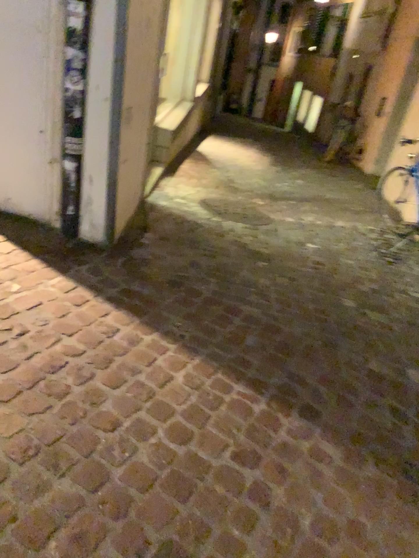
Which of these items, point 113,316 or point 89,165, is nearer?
point 113,316

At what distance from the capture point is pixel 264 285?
2736mm

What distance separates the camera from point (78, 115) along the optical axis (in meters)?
2.39

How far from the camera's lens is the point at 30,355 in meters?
1.74

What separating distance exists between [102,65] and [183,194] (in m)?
2.07

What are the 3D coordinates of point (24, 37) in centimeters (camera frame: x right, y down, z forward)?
(-91, -116, 228)

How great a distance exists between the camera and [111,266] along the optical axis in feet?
8.23

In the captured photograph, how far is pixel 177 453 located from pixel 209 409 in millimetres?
243

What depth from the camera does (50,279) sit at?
2.24 m

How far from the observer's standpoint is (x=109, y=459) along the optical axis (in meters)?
1.42

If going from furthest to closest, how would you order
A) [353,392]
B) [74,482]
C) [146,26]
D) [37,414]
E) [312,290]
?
[312,290]
[146,26]
[353,392]
[37,414]
[74,482]

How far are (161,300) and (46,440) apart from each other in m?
0.99

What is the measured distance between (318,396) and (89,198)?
1.59 m

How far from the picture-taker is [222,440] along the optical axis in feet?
5.22

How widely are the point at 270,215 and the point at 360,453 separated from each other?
2849 millimetres

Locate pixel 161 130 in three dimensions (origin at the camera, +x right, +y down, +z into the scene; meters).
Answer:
(-0.48, -1.45, 4.71)

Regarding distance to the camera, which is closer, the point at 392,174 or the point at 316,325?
the point at 316,325

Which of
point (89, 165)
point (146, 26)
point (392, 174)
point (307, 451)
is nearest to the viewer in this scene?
point (307, 451)

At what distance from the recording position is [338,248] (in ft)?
12.3

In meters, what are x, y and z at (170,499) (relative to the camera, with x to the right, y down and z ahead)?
(-0.11, 0.66, 1.35)

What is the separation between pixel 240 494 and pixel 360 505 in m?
0.40

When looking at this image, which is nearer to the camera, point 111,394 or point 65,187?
point 111,394

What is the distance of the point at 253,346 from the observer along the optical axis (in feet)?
6.93
